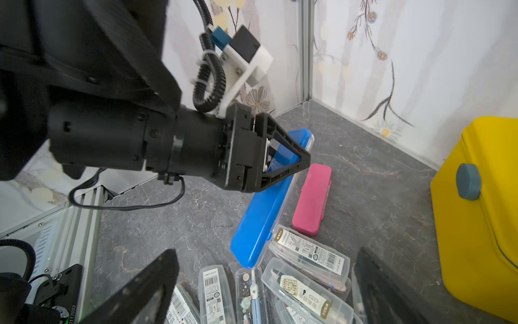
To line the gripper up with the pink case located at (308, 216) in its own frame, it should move 0.088 m right and 0.170 m down.
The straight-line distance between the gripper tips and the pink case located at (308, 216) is 0.285 m.
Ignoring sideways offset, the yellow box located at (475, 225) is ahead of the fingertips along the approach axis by 0.111 m.
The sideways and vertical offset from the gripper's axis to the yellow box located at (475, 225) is 0.271 m right and 0.089 m down.
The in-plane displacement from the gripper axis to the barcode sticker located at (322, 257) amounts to 0.092 m right and 0.169 m down.
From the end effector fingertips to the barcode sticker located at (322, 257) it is 0.231 m.
